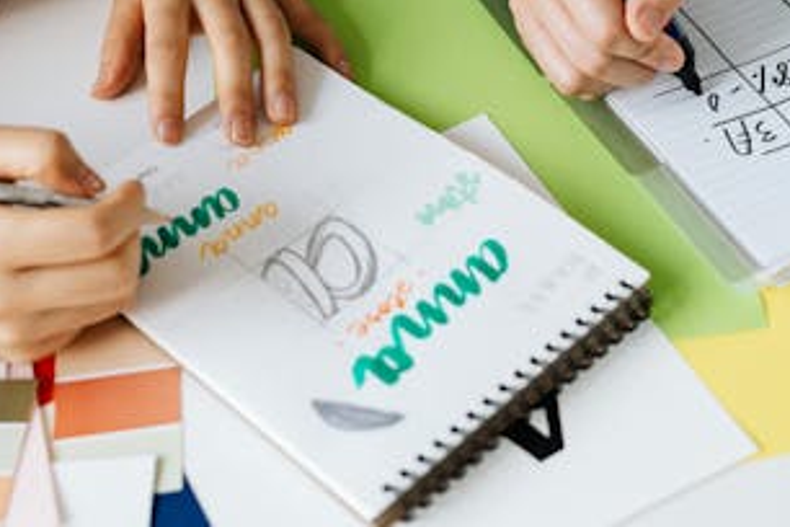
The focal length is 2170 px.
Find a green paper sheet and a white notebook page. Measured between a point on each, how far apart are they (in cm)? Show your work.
Green paper sheet: pixel (494, 81), depth ~ 97.7 cm
White notebook page: pixel (362, 282), depth ~ 87.0 cm
Difference in the image plane ~ 9.6 cm
Depth difference = 97.7 - 87.0 = 10.7 cm
Distance = sqrt(difference in the image plane**2 + depth difference**2) = sqrt(9.6**2 + 10.7**2) = 14.4 cm
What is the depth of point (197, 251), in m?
0.889
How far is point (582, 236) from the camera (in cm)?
88.4
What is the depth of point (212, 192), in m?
0.910
